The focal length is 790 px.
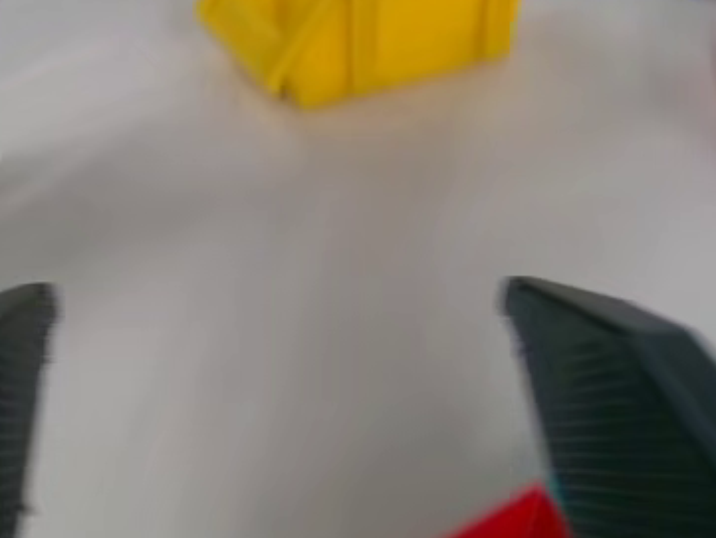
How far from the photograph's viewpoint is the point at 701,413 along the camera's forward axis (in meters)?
0.072

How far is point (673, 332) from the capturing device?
0.082 metres

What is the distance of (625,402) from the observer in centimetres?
7.9

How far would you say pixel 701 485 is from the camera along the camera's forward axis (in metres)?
0.070

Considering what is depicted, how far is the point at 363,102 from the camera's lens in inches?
18.08

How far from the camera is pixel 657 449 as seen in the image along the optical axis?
75mm

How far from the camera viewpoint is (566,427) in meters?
0.091

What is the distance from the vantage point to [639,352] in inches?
3.08
